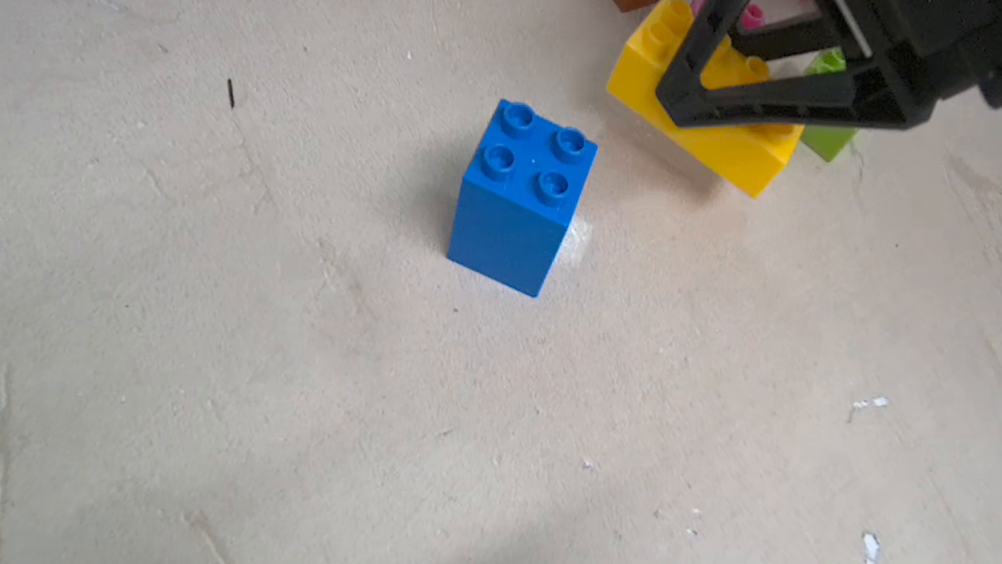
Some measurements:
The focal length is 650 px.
Q1. How wide does the hand have to open to take the brick at <527, 176> in mm? A rough figure will do.
A1. 31

